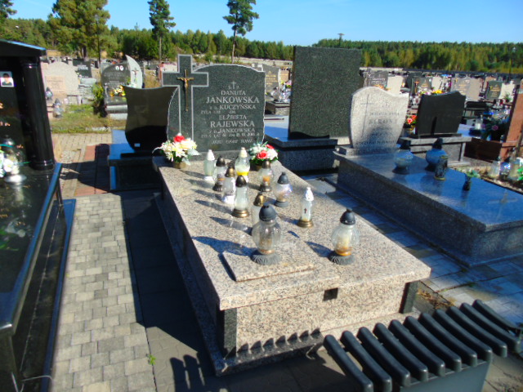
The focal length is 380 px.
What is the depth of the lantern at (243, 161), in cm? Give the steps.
Edges: (244, 147), (244, 176)
Actual size ~ 26.4 cm
Size in pixels = 176 - 147 = 29 px
Distance from the camera = focal length * actual size / size in pixels = 380 * 26.4 / 29 = 345.9 cm
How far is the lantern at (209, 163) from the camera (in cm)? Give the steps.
Edges: (210, 149), (208, 181)
Actual size ~ 27.5 cm
Size in pixels = sqrt((210 - 208)**2 + (181 - 149)**2) = 32 px
Distance from the camera = focal length * actual size / size in pixels = 380 * 27.5 / 32 = 326.6 cm
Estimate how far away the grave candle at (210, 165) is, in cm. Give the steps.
Edges: (210, 149), (208, 181)
Actual size ~ 27.5 cm
Size in pixels = sqrt((210 - 208)**2 + (181 - 149)**2) = 32 px
Distance from the camera = focal length * actual size / size in pixels = 380 * 27.5 / 32 = 326.6 cm
